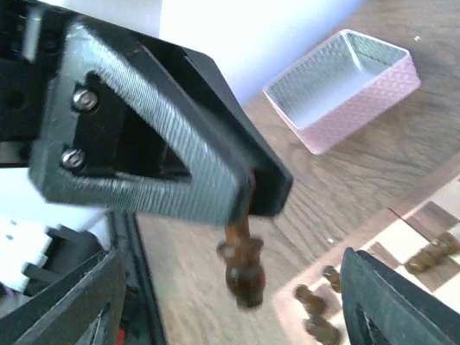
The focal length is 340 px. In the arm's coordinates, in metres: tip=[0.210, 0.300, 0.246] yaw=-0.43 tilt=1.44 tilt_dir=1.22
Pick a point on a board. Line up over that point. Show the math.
Board: pixel (444, 204)
Where the gripper would land: below the picture
Gap right in the picture ≈ 0.090 m
Gap up in the picture ≈ 0.154 m
Picture right, in the arm's axes = (cos(yaw), sin(yaw)) = (cos(-0.43), sin(-0.43)) = (0.909, -0.417)
Picture up, in the arm's axes = (-sin(yaw), cos(yaw)) = (0.417, 0.909)
Move = gap right × picture right + gap up × picture up = 0.090 × (0.909, -0.417) + 0.154 × (0.417, 0.909) = (0.146, 0.102) m
New position = tip + move = (0.210, 0.300) + (0.146, 0.102) = (0.356, 0.402) m
Distance to move = √(0.146² + 0.102²) = 0.178 m
Lined up already (within 0.02 m)? 0.178 ≥ 0.02, so no
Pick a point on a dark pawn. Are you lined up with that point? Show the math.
Dark pawn: pixel (327, 335)
Where the gripper would land: below the picture
Gap right in the picture ≈ -0.035 m
Gap up in the picture ≈ 0.073 m
Picture right, in the arm's axes = (cos(yaw), sin(yaw)) = (cos(-0.43), sin(-0.43)) = (0.909, -0.417)
Picture up, in the arm's axes = (-sin(yaw), cos(yaw)) = (0.417, 0.909)
Move = gap right × picture right + gap up × picture up = -0.035 × (0.909, -0.417) + 0.073 × (0.417, 0.909) = (-0.001, 0.081) m
New position = tip + move = (0.210, 0.300) + (-0.001, 0.081) = (0.209, 0.381) m
Distance to move = √((-0.001)² + 0.081²) = 0.081 m
Lined up (within 0.02 m)? 0.081 ≥ 0.02, so no
